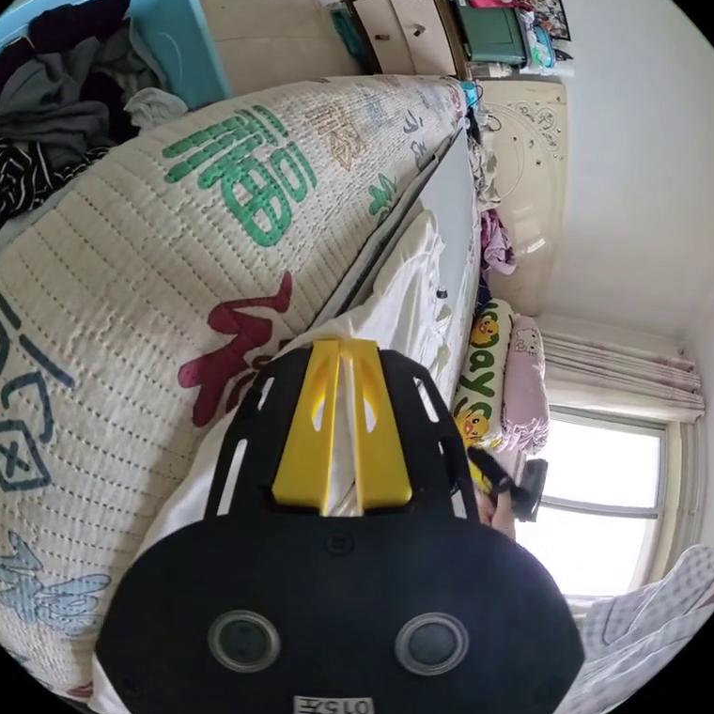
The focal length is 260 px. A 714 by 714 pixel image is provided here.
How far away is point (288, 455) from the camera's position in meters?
0.072

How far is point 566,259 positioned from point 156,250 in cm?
237.1

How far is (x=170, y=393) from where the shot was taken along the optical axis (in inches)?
4.26

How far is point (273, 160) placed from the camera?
0.452 feet

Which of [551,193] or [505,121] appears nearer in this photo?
[505,121]

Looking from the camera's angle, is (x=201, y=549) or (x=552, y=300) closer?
(x=201, y=549)

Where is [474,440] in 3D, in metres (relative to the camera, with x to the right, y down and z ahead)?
(0.617, 0.441, 1.278)

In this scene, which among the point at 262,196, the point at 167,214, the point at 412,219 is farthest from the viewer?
the point at 412,219

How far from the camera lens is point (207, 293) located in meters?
0.119

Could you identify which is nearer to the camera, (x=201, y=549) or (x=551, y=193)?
(x=201, y=549)

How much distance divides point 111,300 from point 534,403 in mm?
1495

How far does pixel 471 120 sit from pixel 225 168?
1.253 metres

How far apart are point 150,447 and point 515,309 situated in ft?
8.406

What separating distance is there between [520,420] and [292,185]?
139.6 cm

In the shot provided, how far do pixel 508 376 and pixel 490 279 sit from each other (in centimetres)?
94.1

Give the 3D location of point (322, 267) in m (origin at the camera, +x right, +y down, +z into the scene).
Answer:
(-0.027, -0.071, 0.200)

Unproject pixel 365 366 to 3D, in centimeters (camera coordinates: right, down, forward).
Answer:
(0.4, 0.4, 10.8)

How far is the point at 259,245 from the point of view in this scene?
0.143 meters

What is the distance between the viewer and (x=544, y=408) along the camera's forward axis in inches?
45.02

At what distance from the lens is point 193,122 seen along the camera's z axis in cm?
9.6

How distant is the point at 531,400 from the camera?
3.842 ft

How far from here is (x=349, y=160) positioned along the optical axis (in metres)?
0.209

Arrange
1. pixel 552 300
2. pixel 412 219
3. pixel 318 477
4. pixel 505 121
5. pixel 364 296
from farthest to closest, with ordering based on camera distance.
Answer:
pixel 552 300, pixel 505 121, pixel 412 219, pixel 364 296, pixel 318 477
